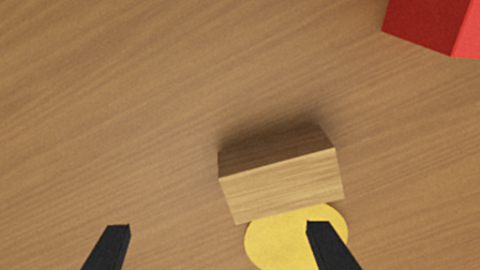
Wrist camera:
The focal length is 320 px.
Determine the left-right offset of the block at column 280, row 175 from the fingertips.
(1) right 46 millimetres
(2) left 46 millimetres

1

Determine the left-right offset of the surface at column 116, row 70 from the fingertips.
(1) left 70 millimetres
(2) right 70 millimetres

1

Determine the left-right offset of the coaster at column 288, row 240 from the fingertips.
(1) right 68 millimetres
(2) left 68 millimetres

1

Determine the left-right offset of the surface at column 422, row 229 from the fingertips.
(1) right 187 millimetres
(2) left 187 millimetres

1

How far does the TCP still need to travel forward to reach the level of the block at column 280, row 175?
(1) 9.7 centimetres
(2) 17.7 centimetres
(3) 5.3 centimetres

1

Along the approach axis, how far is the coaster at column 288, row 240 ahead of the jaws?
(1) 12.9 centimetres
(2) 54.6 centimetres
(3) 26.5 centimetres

1

